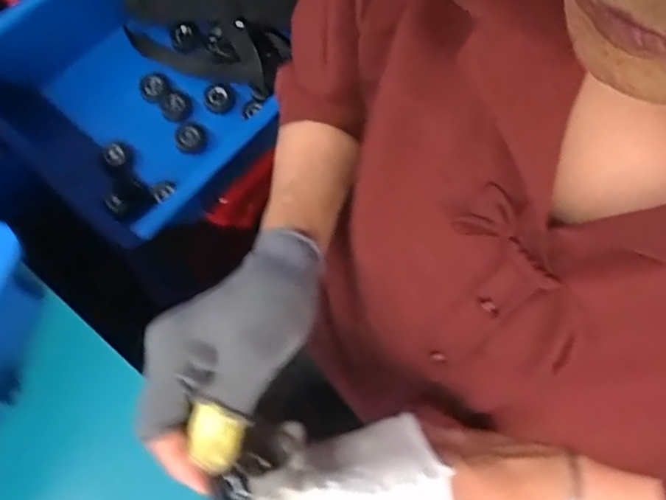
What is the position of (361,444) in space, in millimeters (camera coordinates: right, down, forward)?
(17, 114, 334)

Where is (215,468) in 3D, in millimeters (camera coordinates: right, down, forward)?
(-59, 109, 283)

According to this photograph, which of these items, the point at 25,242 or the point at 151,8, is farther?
the point at 25,242

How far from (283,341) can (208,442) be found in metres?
0.07

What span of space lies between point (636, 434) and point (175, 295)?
0.85 metres

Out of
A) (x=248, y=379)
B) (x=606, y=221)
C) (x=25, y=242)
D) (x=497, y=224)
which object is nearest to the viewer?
(x=606, y=221)

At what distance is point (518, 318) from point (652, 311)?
0.07 meters

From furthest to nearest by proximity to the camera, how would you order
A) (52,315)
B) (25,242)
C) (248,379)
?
(25,242)
(52,315)
(248,379)

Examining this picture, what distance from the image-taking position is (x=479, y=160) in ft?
0.88

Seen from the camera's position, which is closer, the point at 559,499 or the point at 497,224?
the point at 497,224

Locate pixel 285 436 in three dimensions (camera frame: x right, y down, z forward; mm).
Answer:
(-27, 107, 324)

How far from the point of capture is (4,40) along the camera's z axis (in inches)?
24.81

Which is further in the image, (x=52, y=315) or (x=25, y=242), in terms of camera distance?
(x=25, y=242)

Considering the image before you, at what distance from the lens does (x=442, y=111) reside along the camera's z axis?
0.27 meters

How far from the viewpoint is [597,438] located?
30.6 cm

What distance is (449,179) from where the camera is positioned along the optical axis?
28.9cm

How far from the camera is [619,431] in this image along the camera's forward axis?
29.1 cm

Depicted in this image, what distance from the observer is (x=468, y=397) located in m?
0.37

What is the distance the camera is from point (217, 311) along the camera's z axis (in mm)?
318

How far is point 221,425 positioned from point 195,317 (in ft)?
0.20

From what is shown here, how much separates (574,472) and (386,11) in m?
0.28

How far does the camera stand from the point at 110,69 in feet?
2.49

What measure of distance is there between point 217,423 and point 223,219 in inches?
17.70
